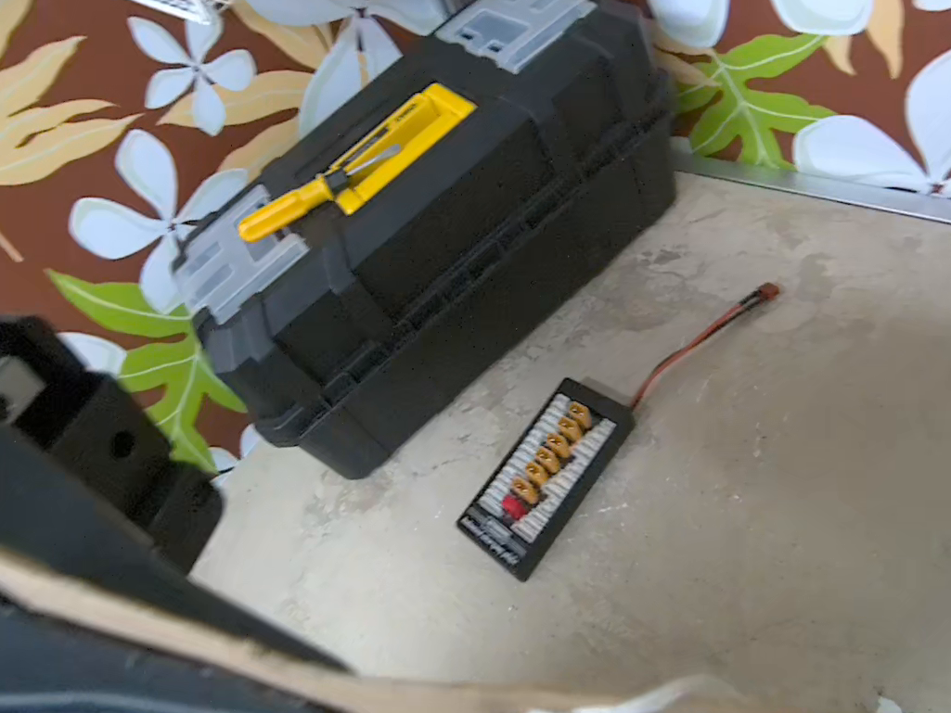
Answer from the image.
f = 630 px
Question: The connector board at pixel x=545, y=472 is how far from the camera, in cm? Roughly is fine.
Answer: 47 centimeters

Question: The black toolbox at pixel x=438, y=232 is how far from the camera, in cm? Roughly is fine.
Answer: 45 centimeters

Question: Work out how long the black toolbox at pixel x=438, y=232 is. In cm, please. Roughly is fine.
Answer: 39 centimeters

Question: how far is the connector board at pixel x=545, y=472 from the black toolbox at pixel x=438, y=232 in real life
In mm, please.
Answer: 182 millimeters

